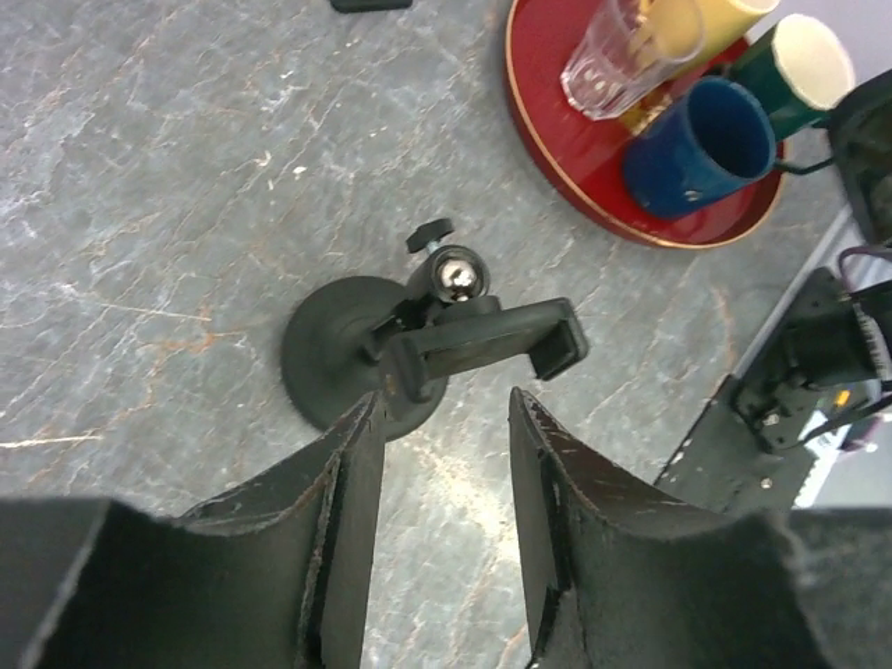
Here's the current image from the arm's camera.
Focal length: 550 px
Q1. Checking: how far is the blue mug near x=697, y=147 from my camera right now?
Options: 830 mm | 395 mm | 572 mm | 272 mm
A1. 395 mm

Q2. narrower than 40 mm, the blue mug near x=697, y=147?
Options: Yes | No
A2. No

